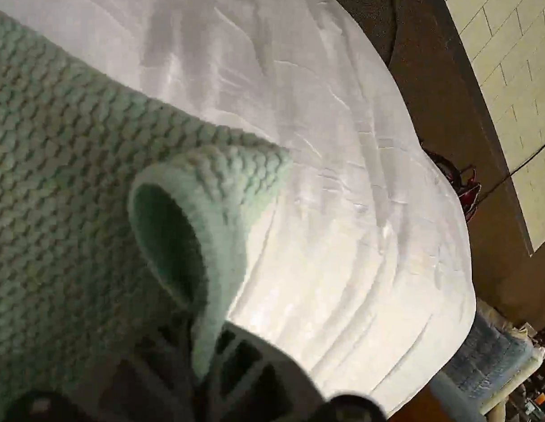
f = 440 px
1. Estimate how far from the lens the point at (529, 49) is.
182.0 centimetres
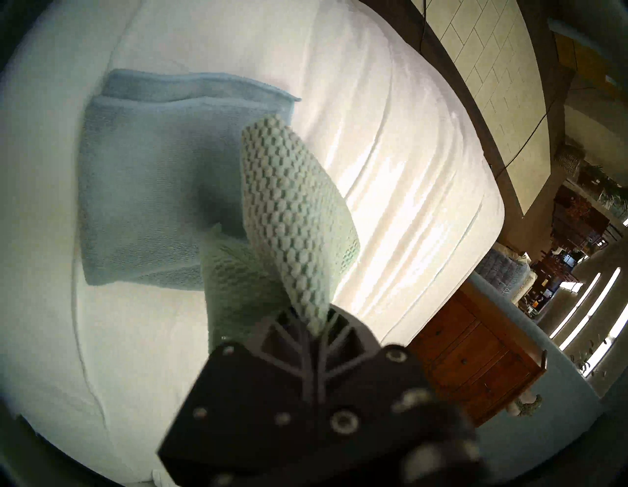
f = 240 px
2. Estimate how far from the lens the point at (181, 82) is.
13.2 centimetres
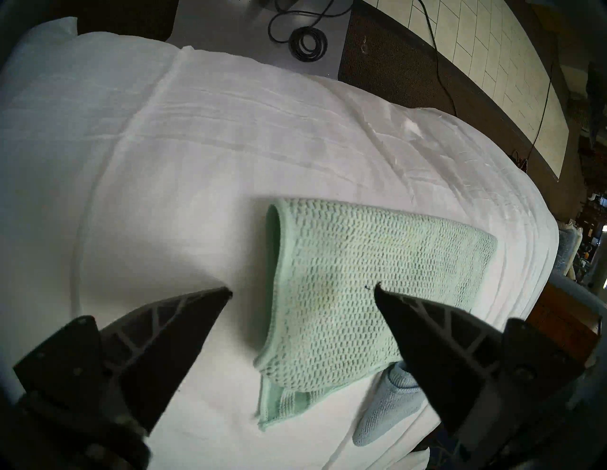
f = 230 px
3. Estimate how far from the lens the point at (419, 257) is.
17.2 centimetres
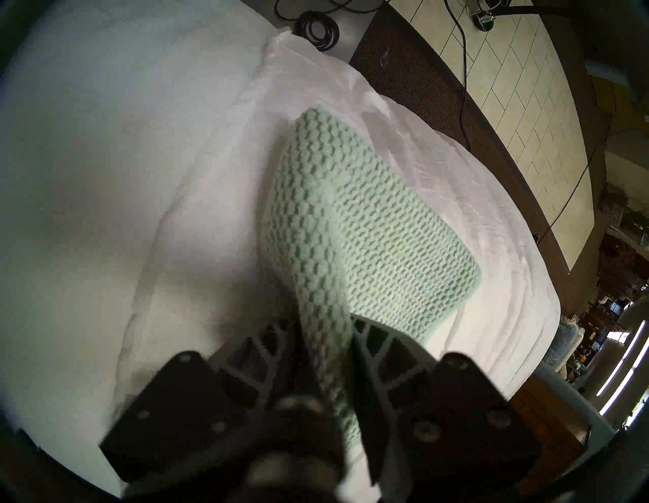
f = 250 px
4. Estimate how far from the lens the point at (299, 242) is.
8.7 centimetres
